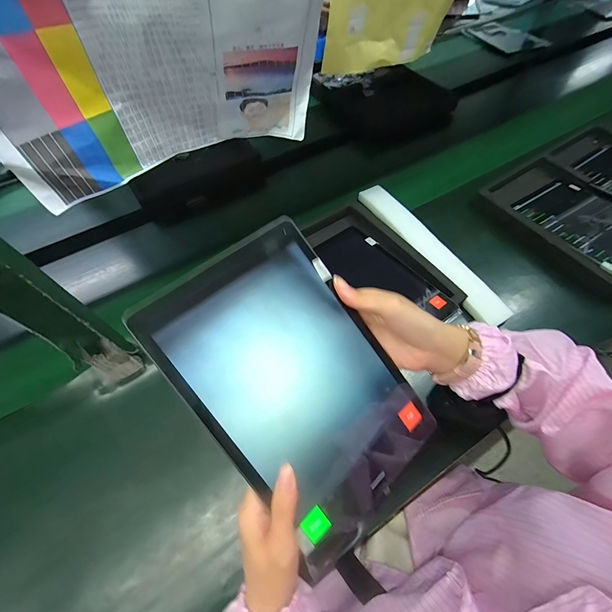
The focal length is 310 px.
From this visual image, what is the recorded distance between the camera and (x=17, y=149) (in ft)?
0.797

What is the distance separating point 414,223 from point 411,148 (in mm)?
529

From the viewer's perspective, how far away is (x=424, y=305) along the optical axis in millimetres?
486

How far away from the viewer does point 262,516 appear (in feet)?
0.787

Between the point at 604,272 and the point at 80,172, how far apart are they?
0.751 m

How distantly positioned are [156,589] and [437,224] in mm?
758

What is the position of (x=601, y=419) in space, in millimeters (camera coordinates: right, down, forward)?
(264, 101, 272)

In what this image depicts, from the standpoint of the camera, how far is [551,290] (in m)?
0.531

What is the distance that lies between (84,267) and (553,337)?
0.778 metres

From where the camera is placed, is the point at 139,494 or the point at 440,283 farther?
the point at 440,283

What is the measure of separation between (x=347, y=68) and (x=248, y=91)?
12.8 centimetres

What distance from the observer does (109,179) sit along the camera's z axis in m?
0.297

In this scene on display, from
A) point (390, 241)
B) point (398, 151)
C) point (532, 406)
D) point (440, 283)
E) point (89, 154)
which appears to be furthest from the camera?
point (398, 151)

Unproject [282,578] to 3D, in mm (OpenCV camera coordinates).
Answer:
(-17, 203, 227)

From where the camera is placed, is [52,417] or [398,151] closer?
[52,417]

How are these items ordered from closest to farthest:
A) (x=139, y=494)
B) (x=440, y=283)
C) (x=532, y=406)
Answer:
(x=532, y=406) < (x=139, y=494) < (x=440, y=283)

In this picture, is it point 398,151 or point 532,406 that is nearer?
point 532,406

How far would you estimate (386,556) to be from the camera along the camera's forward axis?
43.6 centimetres

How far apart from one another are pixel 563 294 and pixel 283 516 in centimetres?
57.3

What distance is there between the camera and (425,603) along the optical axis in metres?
0.259

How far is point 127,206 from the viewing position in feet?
2.778

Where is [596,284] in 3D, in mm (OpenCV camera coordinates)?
(488, -36, 512)

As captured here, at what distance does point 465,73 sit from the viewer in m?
1.079
